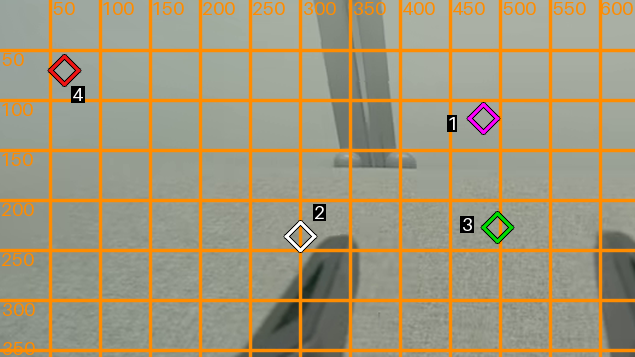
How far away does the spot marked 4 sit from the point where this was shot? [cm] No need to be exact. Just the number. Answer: 88
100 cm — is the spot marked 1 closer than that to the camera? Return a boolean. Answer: true
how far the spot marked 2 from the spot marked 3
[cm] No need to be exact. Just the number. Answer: 12
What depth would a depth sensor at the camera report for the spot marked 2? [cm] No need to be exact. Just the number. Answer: 38
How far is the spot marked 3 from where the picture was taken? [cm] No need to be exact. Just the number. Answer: 36
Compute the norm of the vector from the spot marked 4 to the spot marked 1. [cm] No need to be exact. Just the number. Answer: 56
